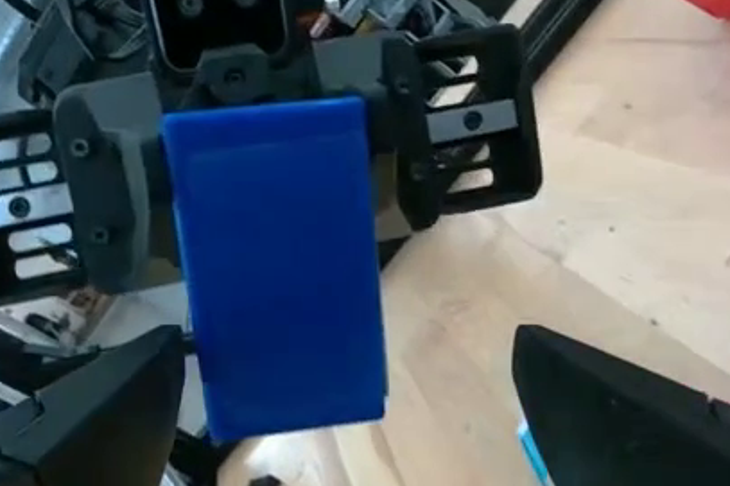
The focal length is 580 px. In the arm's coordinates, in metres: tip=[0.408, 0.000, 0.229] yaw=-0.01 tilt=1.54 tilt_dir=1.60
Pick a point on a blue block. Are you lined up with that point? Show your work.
Blue block: pixel (275, 264)
Spot straight below the gripper: (347, 350)
Error right in the picture ≈ 0.004 m
Error up in the picture ≈ 0.006 m
Picture right, in the arm's axes = (cos(yaw), sin(yaw)) = (cos(-0.01), sin(-0.01)) = (1.000, -0.010)
Picture up, in the arm's axes = (-sin(yaw), cos(yaw)) = (0.010, 1.000)
Move = error right × picture right + error up × picture up = 0.004 × (1.000, -0.010) + 0.006 × (0.010, 1.000) = (0.004, 0.006) m
Goal = tip + move = (0.408, 0.000) + (0.004, 0.006) = (0.412, 0.006) m
Distance to move = √(0.004² + 0.006²) = 0.007 m
Lined up (within 0.02 m)? 0.007 < 0.02, so yes
